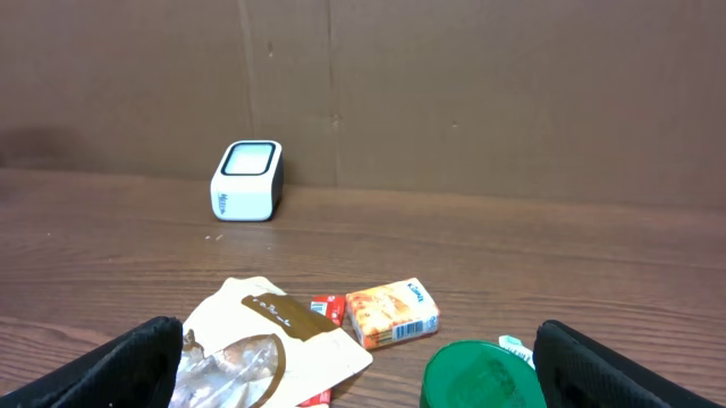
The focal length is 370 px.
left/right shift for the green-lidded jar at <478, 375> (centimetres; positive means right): +6.4
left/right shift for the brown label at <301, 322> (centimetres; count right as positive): -5.2
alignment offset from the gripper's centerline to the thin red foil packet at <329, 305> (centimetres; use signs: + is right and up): (-3.1, -17.2)
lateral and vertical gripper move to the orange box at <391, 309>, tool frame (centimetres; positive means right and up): (+2.8, -15.4)
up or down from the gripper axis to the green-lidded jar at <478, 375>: down
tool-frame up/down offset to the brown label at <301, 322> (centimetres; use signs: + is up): -15.5
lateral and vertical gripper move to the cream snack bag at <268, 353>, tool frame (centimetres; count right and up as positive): (-7.0, -14.8)
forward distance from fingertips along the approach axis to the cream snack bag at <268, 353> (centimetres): 13.3
